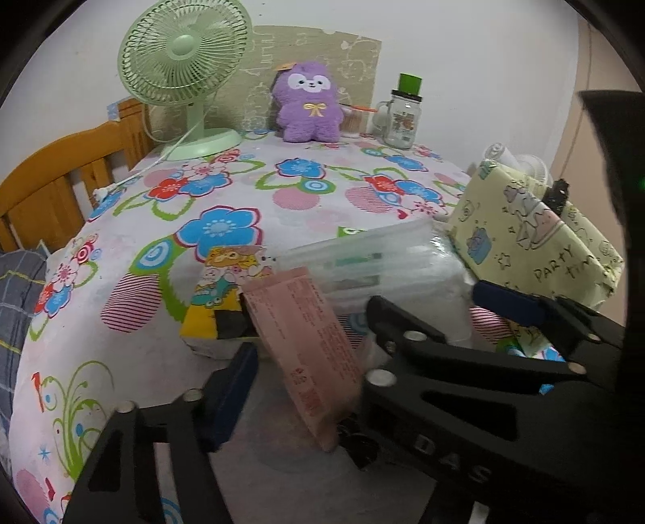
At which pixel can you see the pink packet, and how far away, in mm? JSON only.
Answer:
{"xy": [310, 354], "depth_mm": 113}

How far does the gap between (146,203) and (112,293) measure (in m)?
0.15

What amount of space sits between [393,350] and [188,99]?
0.44 m

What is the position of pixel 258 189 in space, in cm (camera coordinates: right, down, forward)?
(-8.0, -11.0, 27.5)

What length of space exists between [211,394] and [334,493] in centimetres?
7.8

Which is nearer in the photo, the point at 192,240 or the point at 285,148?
the point at 192,240

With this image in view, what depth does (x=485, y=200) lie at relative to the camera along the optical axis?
176mm

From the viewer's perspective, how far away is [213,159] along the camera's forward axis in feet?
1.15

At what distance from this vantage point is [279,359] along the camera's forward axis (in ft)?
0.35

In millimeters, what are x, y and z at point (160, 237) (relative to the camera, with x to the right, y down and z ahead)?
(-158, -43, 198)

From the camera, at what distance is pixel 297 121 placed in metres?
0.41

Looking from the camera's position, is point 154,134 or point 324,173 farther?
point 154,134

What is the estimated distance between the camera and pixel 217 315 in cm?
12.4

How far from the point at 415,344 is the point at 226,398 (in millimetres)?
66

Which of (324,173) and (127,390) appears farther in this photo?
(324,173)

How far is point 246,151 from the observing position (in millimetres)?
377

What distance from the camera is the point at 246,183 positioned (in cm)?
28.6

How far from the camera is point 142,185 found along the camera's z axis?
275 millimetres
